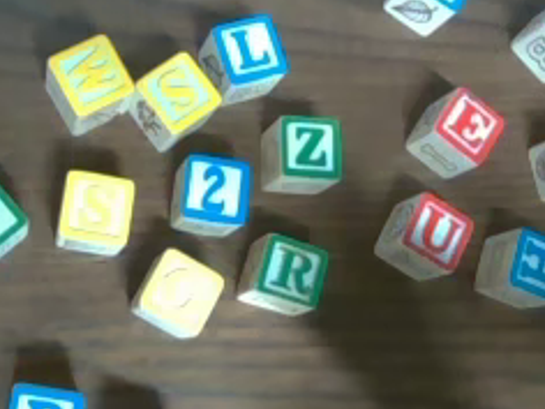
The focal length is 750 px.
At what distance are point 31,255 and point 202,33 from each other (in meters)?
0.14

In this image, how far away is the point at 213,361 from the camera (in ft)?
1.16

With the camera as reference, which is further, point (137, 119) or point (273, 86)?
point (273, 86)

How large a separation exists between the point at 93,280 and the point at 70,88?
8.8 centimetres

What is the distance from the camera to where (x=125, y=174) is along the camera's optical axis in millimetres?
360

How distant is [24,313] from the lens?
330mm

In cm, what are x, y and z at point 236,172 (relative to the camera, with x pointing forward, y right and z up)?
(34.5, -1.7, 1.4)

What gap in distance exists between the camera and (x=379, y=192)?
403 mm

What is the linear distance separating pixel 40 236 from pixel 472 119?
0.22 metres

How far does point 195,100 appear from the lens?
1.137 ft

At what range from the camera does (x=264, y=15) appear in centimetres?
40.3

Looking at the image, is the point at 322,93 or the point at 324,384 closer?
the point at 324,384

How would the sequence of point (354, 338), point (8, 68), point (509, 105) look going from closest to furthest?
point (8, 68) < point (354, 338) < point (509, 105)

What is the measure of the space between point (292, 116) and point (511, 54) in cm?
15.7

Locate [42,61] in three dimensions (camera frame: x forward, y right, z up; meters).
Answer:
(0.359, -0.112, 0.070)

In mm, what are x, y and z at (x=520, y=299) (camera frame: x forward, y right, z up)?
(393, 122, -48)

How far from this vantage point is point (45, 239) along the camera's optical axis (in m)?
0.34

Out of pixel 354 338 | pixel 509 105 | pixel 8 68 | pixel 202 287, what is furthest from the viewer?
pixel 509 105

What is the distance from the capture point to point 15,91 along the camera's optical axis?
0.35m

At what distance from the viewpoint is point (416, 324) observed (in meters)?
0.39

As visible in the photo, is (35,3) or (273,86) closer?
(35,3)

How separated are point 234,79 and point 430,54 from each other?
0.13 m

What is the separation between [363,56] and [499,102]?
82 millimetres
